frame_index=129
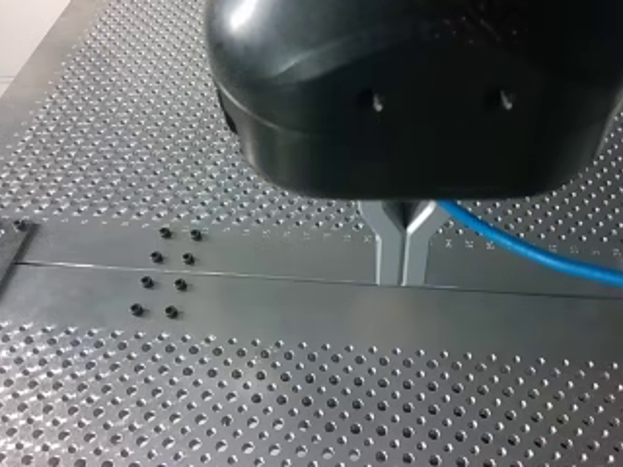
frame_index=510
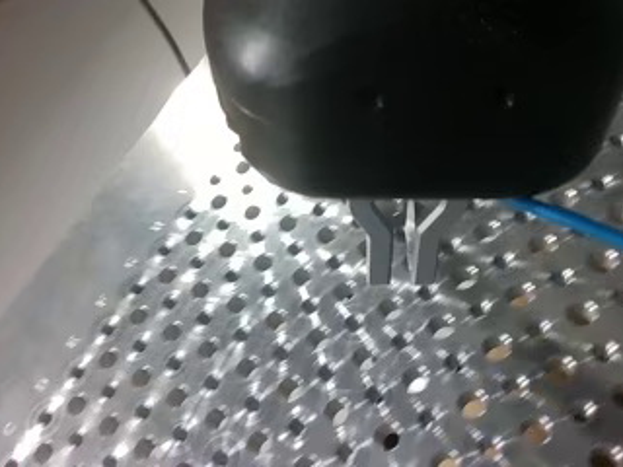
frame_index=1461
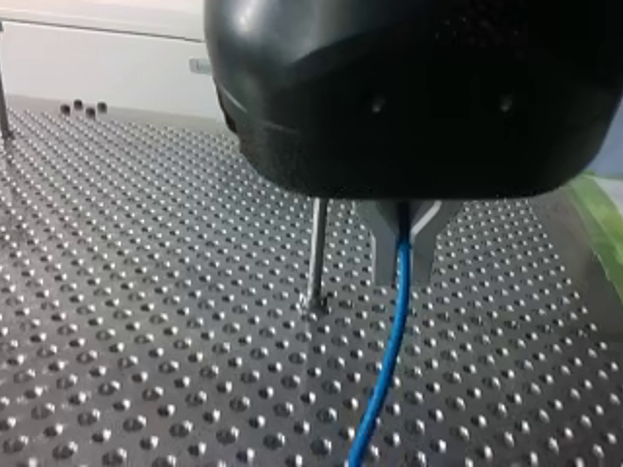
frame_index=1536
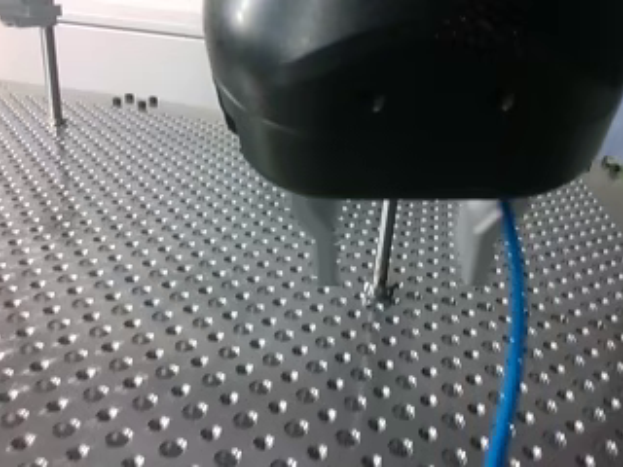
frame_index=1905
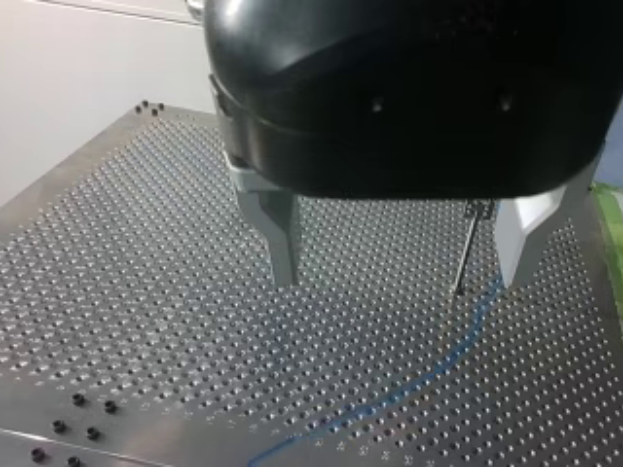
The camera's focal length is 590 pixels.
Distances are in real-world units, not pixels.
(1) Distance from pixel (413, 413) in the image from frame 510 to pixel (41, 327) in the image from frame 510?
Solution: approx 17.2 cm
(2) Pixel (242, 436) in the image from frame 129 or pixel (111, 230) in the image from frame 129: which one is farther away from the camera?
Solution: The more distant is pixel (111, 230) in the image from frame 129.
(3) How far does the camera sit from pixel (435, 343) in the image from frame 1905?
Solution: 63.4 cm from the camera.
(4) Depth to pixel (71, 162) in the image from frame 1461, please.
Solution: About 55.1 cm from the camera.
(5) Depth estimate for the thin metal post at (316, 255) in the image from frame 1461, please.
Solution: It's roughly 34.2 cm from the lens.
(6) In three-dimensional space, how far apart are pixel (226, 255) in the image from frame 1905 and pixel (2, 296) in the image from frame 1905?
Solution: roughly 24.2 cm
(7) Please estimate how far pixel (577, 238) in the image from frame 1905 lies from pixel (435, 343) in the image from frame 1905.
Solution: Roughly 35.0 cm.
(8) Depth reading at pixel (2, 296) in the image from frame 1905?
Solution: I'd estimate 65.3 cm.
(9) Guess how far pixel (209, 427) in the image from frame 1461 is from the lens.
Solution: Roughly 25.6 cm from the viewpoint.
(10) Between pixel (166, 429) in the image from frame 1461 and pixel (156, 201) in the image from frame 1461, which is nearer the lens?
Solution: Closer: pixel (166, 429) in the image from frame 1461
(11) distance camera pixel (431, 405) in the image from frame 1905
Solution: 56.1 cm or so.
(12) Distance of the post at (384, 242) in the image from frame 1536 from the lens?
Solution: Maybe 31.5 cm.
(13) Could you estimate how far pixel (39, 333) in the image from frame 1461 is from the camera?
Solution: 31.2 cm.
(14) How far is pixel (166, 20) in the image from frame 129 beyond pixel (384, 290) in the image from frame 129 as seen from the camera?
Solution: Around 32.1 cm, I think.
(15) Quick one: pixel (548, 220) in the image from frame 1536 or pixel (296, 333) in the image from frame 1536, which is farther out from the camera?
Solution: Pixel (548, 220) in the image from frame 1536 is the farther one.
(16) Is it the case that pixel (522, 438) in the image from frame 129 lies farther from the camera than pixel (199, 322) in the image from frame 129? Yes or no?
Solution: no
